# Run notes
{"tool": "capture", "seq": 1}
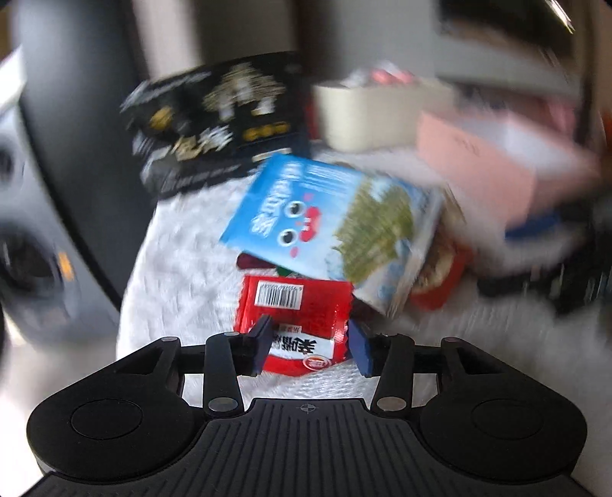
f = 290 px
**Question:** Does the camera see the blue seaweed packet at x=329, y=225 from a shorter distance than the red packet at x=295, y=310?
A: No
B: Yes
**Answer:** A

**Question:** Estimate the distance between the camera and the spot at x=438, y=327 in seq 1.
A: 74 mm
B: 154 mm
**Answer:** B

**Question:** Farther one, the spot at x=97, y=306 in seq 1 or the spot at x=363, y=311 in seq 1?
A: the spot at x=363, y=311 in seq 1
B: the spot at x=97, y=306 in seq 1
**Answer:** B

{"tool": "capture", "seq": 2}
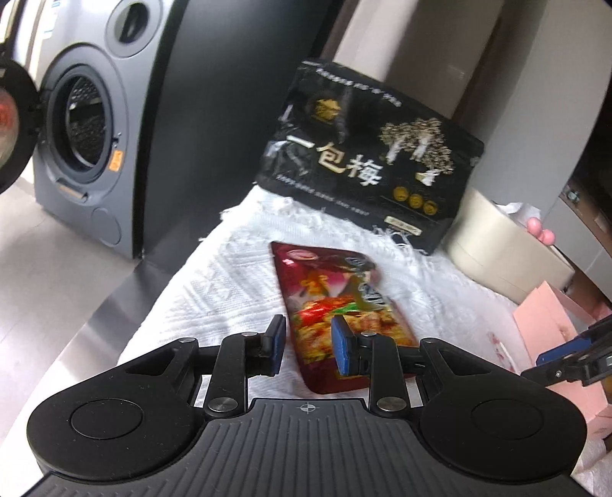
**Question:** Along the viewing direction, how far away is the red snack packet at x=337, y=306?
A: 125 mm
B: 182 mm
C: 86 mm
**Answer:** B

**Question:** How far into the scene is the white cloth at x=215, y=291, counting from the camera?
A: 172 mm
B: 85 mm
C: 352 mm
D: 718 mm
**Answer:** A

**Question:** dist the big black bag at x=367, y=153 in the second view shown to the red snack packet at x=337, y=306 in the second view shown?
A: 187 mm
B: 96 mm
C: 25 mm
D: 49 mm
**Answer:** A

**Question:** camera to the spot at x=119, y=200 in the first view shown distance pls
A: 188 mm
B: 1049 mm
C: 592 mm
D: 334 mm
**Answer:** C

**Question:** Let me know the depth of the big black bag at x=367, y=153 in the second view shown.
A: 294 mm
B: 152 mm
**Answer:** A

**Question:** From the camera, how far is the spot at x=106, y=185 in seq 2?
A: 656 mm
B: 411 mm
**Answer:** A

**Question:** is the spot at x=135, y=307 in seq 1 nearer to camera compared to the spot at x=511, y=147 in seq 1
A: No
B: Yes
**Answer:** B

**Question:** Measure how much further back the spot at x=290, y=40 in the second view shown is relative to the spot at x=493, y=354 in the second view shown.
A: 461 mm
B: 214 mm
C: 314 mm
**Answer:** B

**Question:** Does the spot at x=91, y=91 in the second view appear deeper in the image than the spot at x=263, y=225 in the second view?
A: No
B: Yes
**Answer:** B

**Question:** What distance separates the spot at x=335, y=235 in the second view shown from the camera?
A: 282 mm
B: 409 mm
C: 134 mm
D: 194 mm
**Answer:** A

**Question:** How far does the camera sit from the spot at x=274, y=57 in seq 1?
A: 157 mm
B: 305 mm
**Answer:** B

